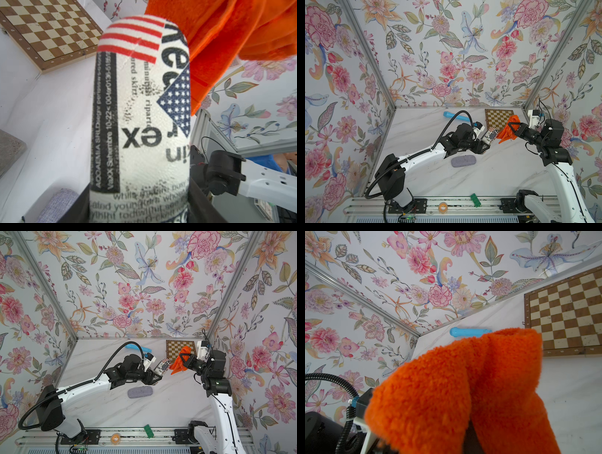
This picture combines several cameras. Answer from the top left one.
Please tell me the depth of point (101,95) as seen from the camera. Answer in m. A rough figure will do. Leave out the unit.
0.06
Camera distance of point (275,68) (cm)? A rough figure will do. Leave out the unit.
43
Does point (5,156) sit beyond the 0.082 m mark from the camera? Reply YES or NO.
YES
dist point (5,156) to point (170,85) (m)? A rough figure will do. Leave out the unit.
0.26
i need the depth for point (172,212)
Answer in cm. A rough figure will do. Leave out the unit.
7
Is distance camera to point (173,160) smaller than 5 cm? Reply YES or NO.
NO
